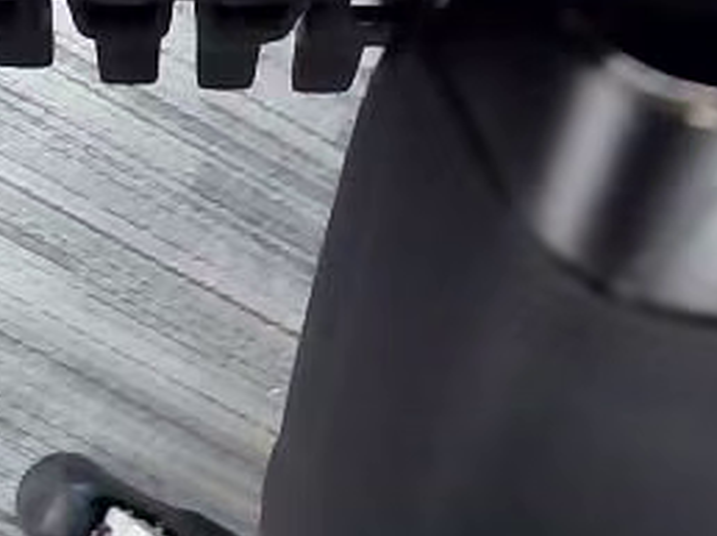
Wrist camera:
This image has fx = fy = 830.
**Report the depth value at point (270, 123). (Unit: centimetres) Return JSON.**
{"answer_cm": 56.2}

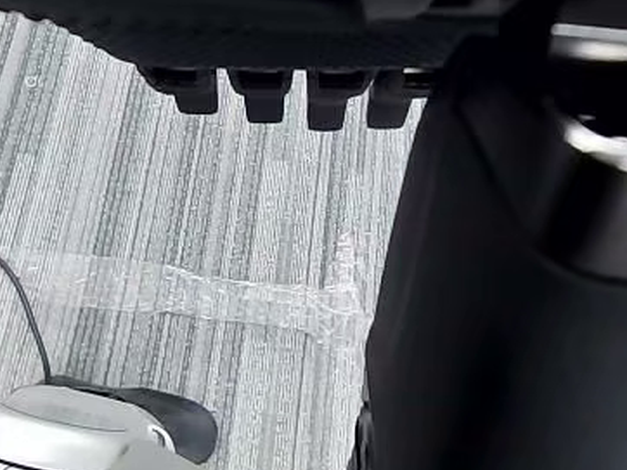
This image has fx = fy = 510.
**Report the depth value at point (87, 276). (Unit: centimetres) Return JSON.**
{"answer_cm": 57.0}

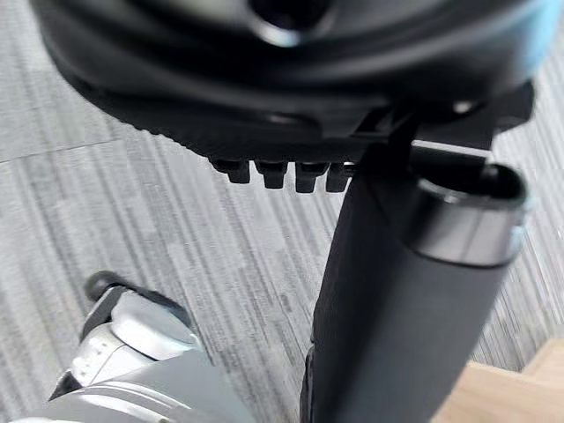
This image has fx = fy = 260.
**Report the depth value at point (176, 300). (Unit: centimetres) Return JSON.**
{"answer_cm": 52.4}

